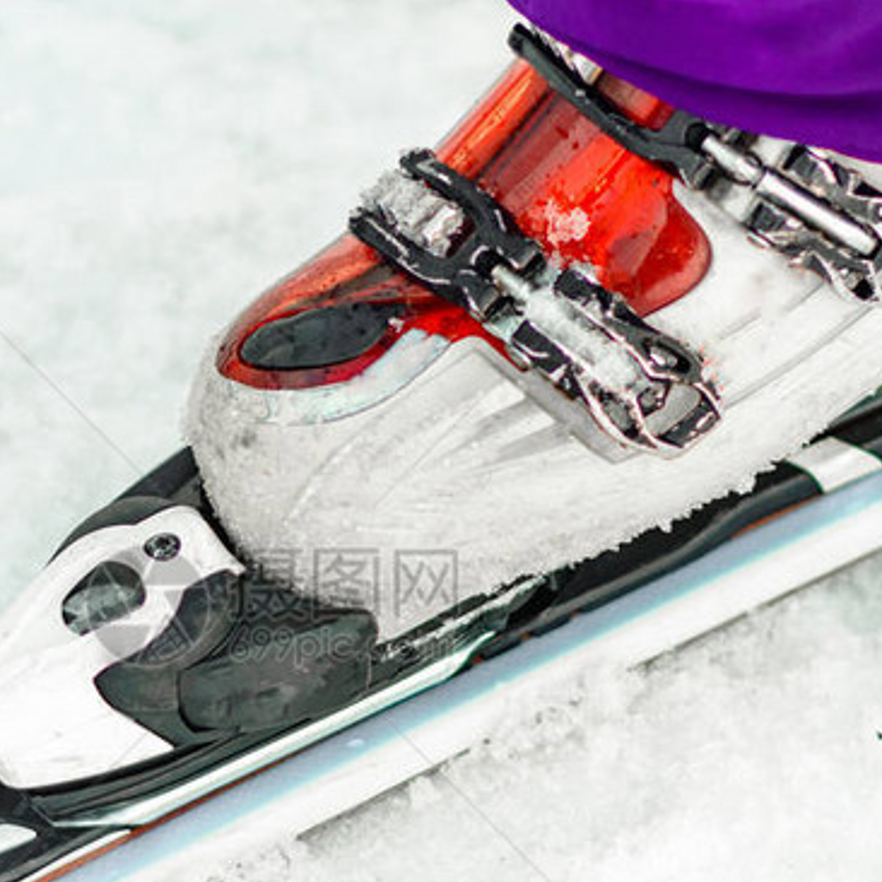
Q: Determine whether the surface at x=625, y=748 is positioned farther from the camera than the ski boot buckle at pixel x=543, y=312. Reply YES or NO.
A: YES
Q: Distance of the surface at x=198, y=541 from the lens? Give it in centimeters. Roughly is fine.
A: 49 cm
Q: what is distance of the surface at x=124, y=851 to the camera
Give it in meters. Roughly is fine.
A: 0.54 m
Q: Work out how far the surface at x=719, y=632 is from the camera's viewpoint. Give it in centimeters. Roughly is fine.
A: 60 cm
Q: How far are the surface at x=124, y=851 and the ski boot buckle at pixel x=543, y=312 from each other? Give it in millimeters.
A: 214 mm
